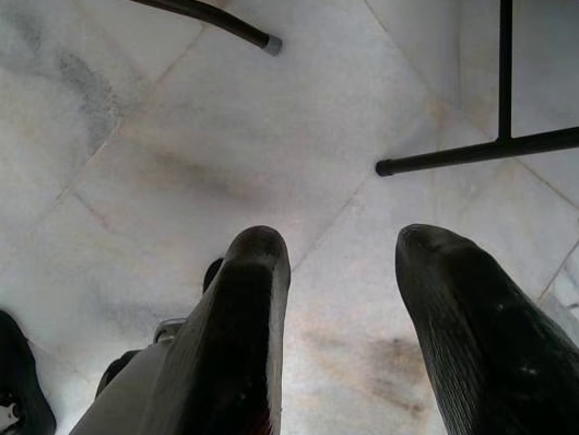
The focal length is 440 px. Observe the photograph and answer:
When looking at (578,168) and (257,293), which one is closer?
(257,293)

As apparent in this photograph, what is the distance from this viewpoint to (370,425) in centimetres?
63.2

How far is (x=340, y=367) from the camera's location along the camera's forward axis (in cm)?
63.2

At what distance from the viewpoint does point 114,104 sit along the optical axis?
0.630 m

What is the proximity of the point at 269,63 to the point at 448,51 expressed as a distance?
276mm

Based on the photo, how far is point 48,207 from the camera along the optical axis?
619 millimetres

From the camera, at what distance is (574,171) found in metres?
0.681

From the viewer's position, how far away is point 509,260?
2.166 feet

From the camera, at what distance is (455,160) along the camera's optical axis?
1.897 ft

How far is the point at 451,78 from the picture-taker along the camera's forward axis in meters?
0.661

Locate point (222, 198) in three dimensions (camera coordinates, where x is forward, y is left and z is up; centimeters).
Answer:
(63.1, 9.7, 2.8)

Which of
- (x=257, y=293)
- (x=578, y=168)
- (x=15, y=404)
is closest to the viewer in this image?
(x=257, y=293)

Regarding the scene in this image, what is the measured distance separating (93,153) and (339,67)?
378 mm

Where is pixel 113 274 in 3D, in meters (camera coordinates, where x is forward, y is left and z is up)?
(0.618, 0.248, -0.080)

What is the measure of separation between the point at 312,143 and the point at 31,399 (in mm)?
518

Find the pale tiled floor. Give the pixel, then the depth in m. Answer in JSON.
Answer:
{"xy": [273, 127], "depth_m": 0.640}

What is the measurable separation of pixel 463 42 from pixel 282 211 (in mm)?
384

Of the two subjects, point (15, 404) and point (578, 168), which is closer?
point (15, 404)
